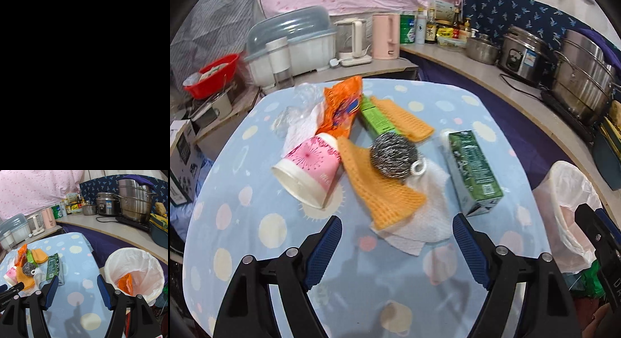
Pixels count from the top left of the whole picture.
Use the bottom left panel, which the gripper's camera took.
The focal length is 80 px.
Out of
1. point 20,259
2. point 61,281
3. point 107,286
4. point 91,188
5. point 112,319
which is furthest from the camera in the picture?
point 91,188

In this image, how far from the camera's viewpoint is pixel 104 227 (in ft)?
1.608

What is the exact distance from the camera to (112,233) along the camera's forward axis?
16.52 inches

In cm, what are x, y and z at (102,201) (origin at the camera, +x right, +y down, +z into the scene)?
(19.3, -50.6, 64.1)

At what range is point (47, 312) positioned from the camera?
169 mm

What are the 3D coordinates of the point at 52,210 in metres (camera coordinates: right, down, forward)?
(-0.387, -0.558, 0.854)

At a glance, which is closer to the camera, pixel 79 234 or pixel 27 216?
pixel 79 234

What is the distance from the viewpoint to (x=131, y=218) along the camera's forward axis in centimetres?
46.4

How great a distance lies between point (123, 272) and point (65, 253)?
0.321 meters

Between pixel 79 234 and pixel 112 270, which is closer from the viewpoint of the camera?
pixel 112 270

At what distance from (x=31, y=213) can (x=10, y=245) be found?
504 mm

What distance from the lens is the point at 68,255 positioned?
0.358 meters

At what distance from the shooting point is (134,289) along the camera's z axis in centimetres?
36.4

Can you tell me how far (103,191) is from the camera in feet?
2.614

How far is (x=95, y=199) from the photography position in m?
1.008

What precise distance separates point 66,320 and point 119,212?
933 millimetres

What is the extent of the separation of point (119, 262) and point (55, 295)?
30.3cm
